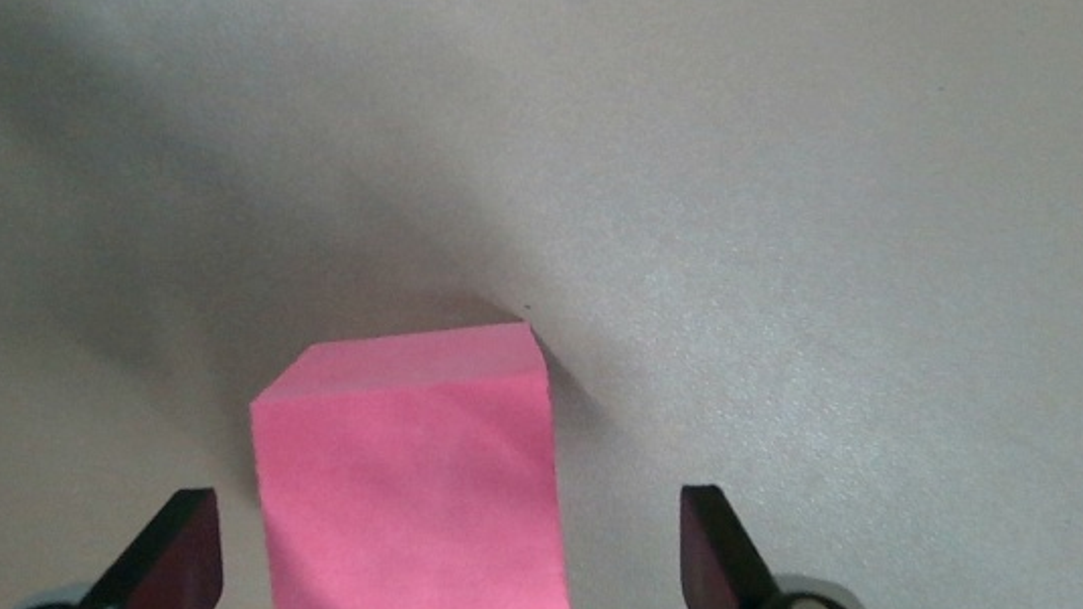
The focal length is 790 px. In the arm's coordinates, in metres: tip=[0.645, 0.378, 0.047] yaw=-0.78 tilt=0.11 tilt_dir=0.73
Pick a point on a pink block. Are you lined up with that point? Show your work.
Pink block: at (405, 462)
Going straight down, the gripper lands at: (451, 496)
Offset right in the image: about -0.008 m
Offset up in the image: about 0.012 m
Image right, in the arm's axes = (cos(yaw), sin(yaw)) = (cos(-0.78), sin(-0.78)) = (0.711, -0.703)
Image up, in the arm's axes = (-sin(yaw), cos(yaw)) = (0.703, 0.711)
Move = offset right * image right + offset up * image up = -0.008 * (0.711, -0.703) + 0.012 * (0.703, 0.711) = (0.003, 0.014) m
New position = tip + move = (0.645, 0.378) + (0.003, 0.014) = (0.648, 0.392) m
Distance to move = sqrt(0.003^2 + 0.014^2) = 0.014 m
Lined up (within 0.02 m)? 0.014 < 0.02, so yes
